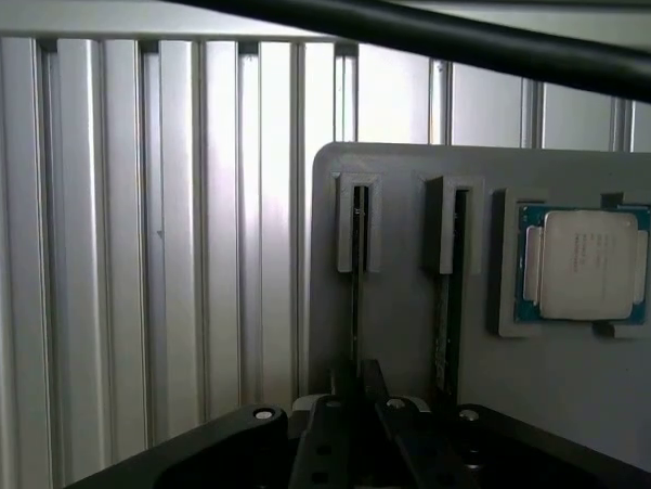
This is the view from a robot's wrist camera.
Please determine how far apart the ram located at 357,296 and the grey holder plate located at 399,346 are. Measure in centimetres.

2.9

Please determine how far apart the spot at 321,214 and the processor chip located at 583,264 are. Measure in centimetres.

10.3

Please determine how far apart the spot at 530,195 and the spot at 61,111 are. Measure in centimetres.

19.1

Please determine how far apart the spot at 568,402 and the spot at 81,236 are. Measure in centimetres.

21.5

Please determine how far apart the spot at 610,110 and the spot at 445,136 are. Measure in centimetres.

7.3

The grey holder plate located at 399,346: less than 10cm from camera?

No.

